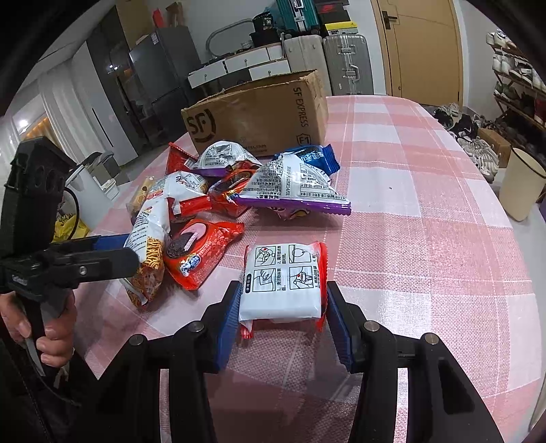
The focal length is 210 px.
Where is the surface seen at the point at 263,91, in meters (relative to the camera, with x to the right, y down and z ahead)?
(-0.026, -0.196, 0.233)

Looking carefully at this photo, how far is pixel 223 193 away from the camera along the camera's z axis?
0.222m

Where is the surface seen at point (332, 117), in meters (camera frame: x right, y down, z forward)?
(0.109, -0.263, 0.404)

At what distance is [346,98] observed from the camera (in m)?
0.503

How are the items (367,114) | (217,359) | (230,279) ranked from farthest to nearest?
(367,114)
(230,279)
(217,359)

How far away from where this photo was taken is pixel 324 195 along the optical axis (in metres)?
0.177

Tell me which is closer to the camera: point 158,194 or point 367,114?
point 158,194

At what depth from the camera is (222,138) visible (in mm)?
312

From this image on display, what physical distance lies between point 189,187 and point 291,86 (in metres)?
0.183

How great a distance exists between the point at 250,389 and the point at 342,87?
2.219 meters

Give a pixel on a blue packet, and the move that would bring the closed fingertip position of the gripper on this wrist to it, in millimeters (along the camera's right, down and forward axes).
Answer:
[317,155], offset (40, -134, 110)

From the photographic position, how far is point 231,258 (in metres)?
0.205

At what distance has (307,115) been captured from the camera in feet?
0.816

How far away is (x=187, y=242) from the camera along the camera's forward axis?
19.1 centimetres

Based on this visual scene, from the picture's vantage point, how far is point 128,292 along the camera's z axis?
6.26 inches

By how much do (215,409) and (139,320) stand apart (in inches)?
5.25

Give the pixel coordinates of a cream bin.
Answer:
(522, 184)

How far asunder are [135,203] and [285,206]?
191mm

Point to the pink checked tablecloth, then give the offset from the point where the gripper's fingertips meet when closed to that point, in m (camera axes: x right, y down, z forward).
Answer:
(426, 238), offset (0.134, -0.034, 0.035)

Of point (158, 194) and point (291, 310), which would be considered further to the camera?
point (158, 194)
